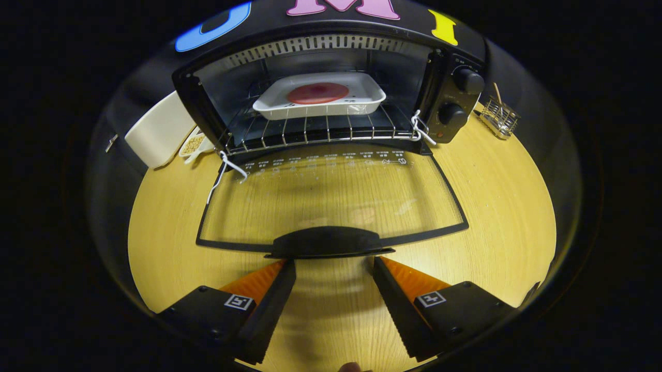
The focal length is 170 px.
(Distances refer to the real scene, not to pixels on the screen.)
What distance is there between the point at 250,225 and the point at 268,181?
0.068 m

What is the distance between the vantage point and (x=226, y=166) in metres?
0.187

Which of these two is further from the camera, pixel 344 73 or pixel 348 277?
pixel 344 73

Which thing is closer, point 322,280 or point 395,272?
point 395,272

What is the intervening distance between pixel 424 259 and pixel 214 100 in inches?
12.42

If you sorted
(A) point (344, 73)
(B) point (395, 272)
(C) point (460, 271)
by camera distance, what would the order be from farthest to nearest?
(A) point (344, 73) → (C) point (460, 271) → (B) point (395, 272)

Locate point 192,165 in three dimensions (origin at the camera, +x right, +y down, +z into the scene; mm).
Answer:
(-279, -61, 237)

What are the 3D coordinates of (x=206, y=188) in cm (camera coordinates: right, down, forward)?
(-20.5, -0.7, 21.1)

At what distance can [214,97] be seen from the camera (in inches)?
4.99

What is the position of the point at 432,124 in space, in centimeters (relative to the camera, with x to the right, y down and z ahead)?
(12.4, -10.1, 17.7)

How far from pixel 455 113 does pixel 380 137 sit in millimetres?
107

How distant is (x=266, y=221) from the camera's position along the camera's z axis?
18.2 cm

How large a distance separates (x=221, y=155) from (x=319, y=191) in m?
0.137

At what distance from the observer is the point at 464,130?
260 mm

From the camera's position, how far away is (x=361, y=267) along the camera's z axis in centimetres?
15.2

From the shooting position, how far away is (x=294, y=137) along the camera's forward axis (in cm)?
17.7

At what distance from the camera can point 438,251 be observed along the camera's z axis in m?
0.156

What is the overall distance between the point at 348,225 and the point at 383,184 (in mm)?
70

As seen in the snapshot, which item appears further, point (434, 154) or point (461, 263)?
point (434, 154)

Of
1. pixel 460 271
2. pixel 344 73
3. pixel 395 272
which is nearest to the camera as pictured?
pixel 395 272

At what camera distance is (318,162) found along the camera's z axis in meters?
0.213

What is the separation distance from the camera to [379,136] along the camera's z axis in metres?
0.174

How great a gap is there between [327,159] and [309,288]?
6.91 inches
